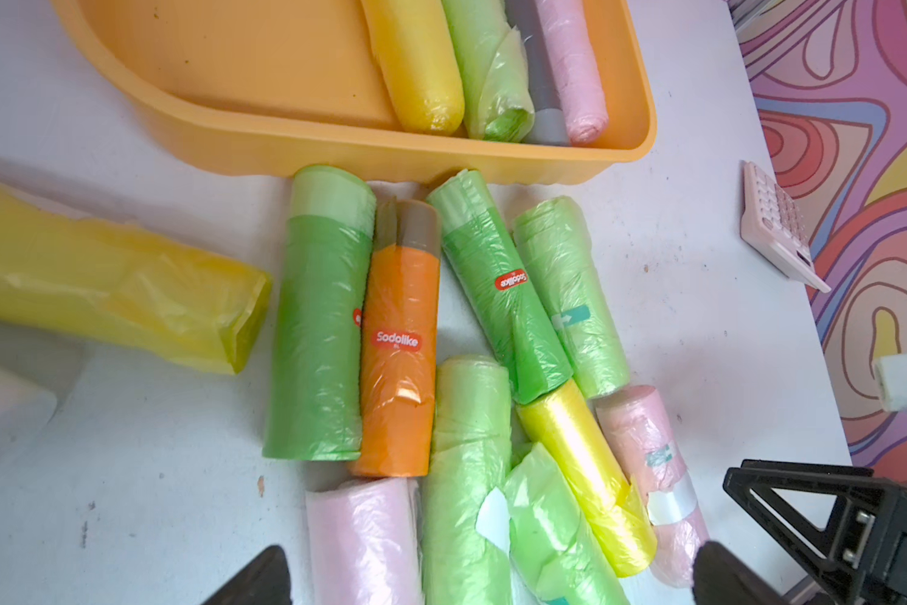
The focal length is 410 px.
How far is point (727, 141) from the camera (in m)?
0.521
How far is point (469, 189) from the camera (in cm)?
25.8
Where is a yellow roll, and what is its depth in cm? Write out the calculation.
Position in the image: (559, 422)
Edges: (544, 396), (643, 570)
Size in the image = sqrt((643 - 544)**2 + (570 - 396)**2) = 200 px
Real size ~ 12.9 cm
Depth = focal length * real size / size in the image = 410 * 12.9 / 200 = 26.4 cm
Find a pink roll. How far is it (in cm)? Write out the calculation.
Position in the image: (361, 518)
Edges: (314, 602), (421, 593)
Size in the image = sqrt((421 - 314)**2 + (602 - 593)**2) = 107 px
Real size ~ 4.9 cm
Depth = focal length * real size / size in the image = 410 * 4.9 / 107 = 18.8 cm
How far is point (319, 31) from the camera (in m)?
0.272
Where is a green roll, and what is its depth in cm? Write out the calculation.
Position in the image: (312, 417)
Edges: (310, 459), (340, 170)
Size in the image = sqrt((340 - 310)**2 + (459 - 170)**2) = 291 px
Real size ~ 14.5 cm
Depth = focal length * real size / size in the image = 410 * 14.5 / 291 = 20.4 cm
